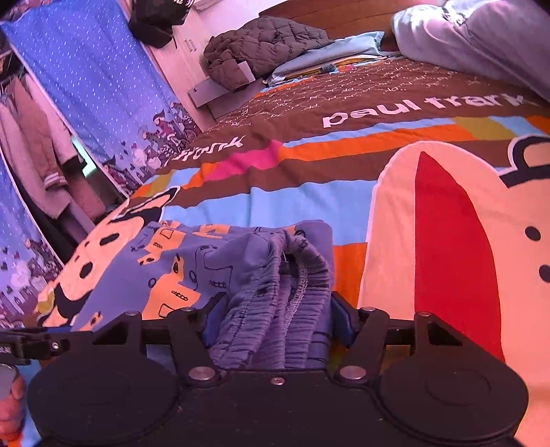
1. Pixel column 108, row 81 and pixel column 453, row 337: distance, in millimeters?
That's roughly 1322 mm.
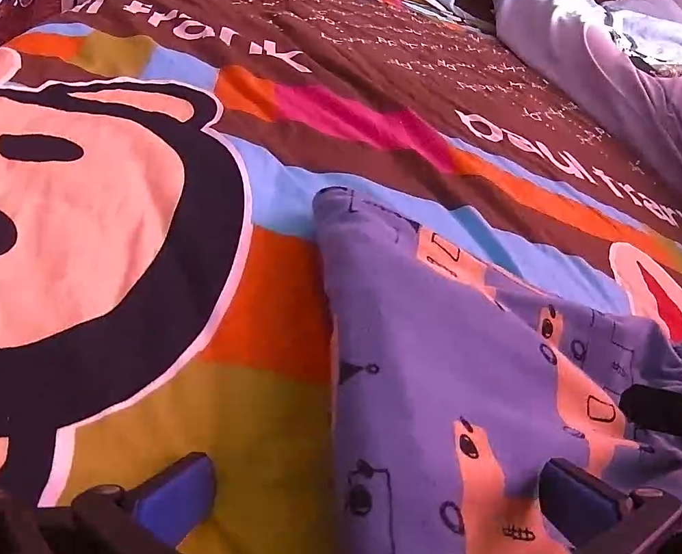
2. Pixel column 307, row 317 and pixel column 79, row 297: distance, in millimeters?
That's roughly 93 mm.
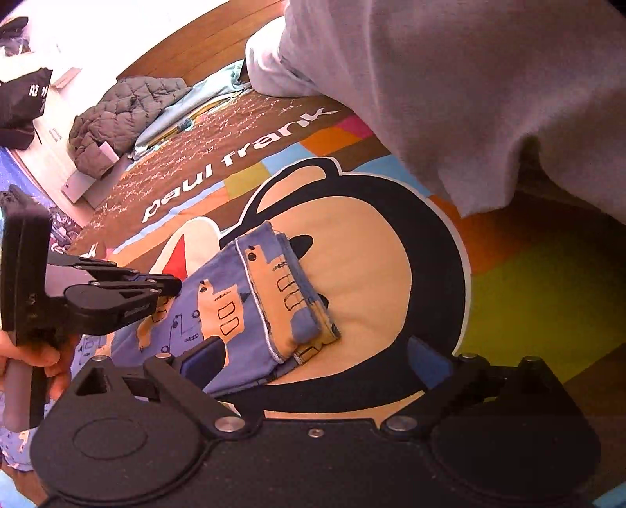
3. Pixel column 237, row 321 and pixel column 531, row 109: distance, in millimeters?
That's roughly 209 mm.
